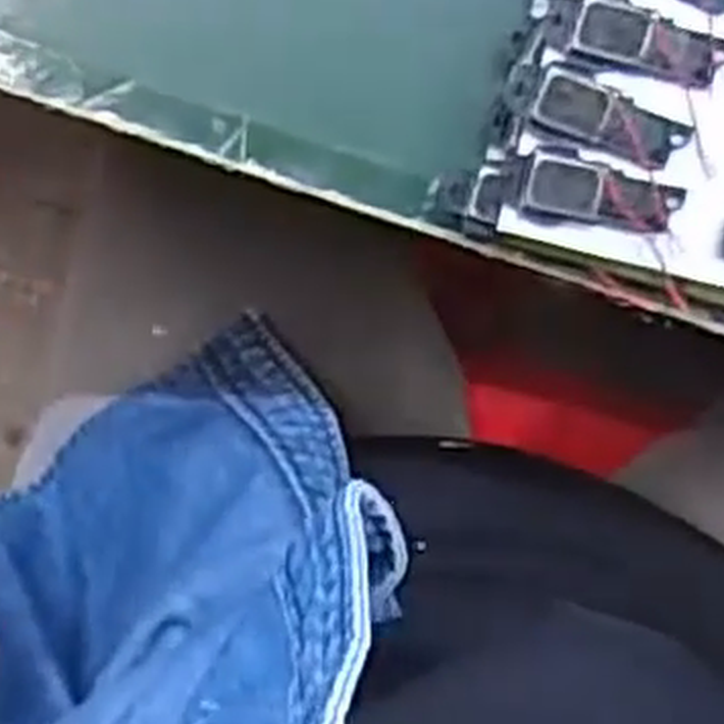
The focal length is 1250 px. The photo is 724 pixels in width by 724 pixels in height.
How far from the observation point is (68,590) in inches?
17.75

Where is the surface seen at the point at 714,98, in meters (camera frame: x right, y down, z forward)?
(0.078, -0.058, 0.285)

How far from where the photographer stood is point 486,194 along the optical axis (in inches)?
11.67

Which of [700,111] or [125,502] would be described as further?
[125,502]

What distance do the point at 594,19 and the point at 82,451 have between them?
11.21 inches

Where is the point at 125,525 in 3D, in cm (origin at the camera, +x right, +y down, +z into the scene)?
(-8.5, 5.9, 44.7)

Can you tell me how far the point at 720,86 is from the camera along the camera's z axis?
0.285m

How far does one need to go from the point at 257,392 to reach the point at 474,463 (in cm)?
8.3

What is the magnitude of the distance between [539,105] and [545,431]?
327mm

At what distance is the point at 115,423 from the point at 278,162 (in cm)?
20.4

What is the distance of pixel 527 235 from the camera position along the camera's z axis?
294 millimetres

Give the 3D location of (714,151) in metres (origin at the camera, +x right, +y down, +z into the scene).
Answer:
(0.079, -0.047, 0.288)

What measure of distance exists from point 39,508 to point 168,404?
0.071 metres

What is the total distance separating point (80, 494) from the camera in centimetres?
47.6

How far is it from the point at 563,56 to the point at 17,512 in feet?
0.980

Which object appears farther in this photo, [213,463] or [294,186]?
[213,463]

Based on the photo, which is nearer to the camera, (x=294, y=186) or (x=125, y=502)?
(x=294, y=186)

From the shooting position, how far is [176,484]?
1.409 feet

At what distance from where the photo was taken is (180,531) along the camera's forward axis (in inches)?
16.21

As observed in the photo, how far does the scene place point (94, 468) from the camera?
47.6cm

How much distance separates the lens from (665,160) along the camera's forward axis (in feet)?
0.943
